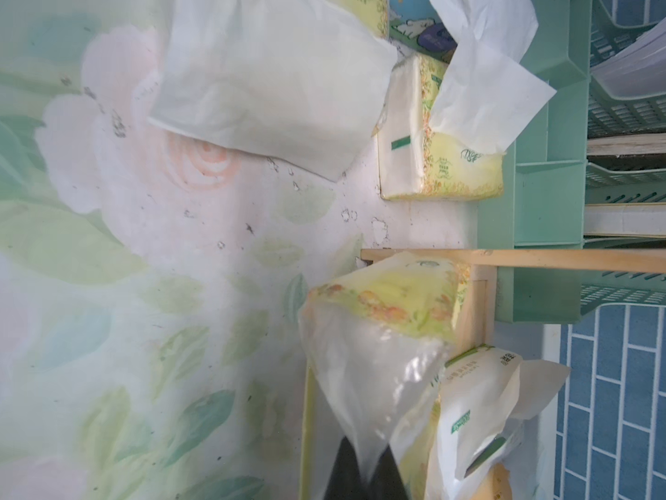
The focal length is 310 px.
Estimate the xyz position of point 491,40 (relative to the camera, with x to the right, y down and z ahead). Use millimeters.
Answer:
(117, -143, 229)

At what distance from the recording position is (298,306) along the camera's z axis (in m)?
0.224

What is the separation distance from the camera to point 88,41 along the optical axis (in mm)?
162

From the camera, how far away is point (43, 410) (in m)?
0.150

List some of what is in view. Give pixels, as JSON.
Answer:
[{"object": "soft pale yellow tissue pack", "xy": [388, 309]}]

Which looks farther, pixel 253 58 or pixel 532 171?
pixel 532 171

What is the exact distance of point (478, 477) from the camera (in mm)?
234

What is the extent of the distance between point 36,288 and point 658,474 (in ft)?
2.582

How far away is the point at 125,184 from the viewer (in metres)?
0.169

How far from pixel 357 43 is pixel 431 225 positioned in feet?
0.570

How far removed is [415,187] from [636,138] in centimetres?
34.6

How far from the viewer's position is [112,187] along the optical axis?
0.166 meters

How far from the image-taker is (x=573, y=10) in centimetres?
31.3

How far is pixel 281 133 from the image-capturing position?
186 millimetres

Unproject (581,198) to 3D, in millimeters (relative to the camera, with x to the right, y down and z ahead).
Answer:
(279, -53, 330)

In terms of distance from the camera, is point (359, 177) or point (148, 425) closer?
point (148, 425)

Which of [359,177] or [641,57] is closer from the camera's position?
[359,177]

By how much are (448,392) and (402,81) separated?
0.739ft
